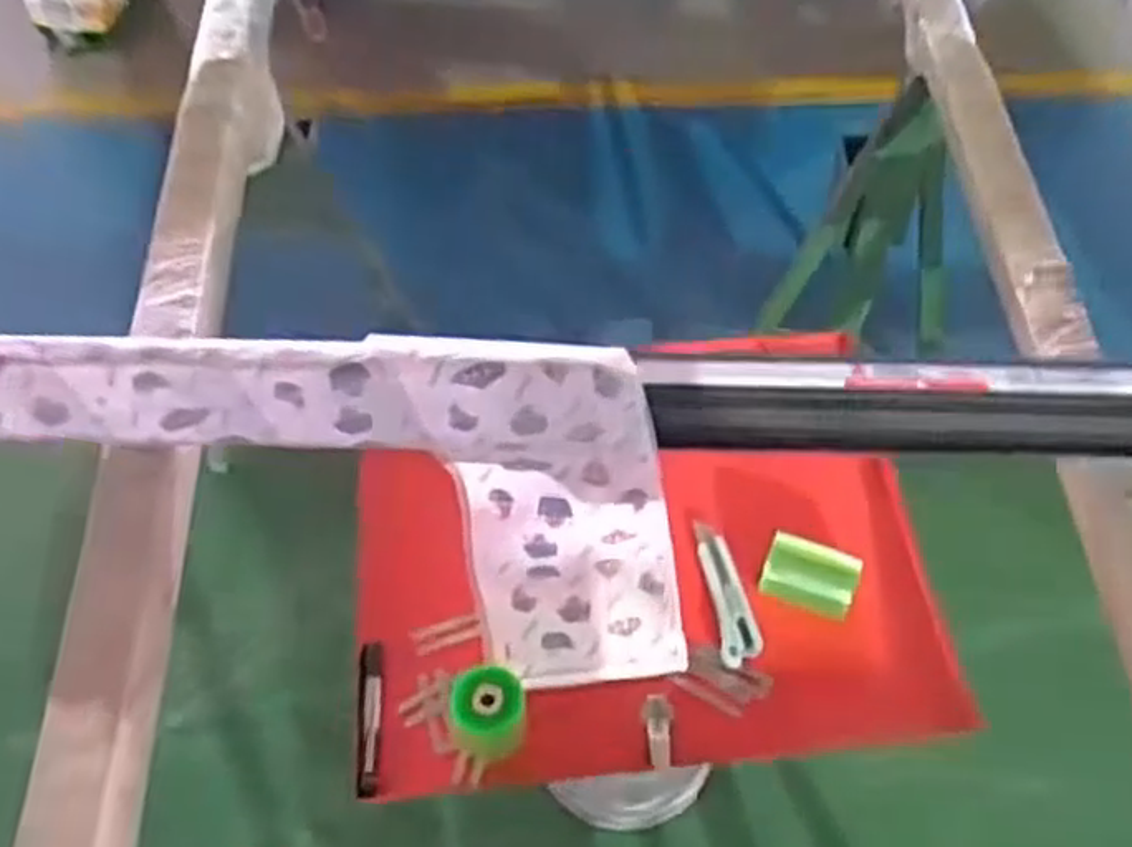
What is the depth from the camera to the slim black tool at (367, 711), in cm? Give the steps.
Edges: (371, 642), (367, 798)
True size across the line of sight ≈ 13.9 cm
Size in the image = √((371 − 367)² + (798 − 642)²) = 156 px
Focal length ≈ 1060 px
Distance from the camera = focal length × true size ÷ size in the image = 1060 × 13.9 ÷ 156 = 94.4 cm
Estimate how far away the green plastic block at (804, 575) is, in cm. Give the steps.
Edges: (765, 558), (855, 592)
True size across the line of sight ≈ 8.9 cm
Size in the image = √((855 − 765)² + (592 − 558)²) = 96 px
Distance from the camera = focal length × true size ÷ size in the image = 1060 × 8.9 ÷ 96 = 98.3 cm
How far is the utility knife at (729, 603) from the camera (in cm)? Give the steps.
Edges: (703, 522), (737, 669)
True size across the line of sight ≈ 14.3 cm
Size in the image = √((737 − 703)² + (669 − 522)²) = 151 px
Distance from the camera = focal length × true size ÷ size in the image = 1060 × 14.3 ÷ 151 = 100.4 cm
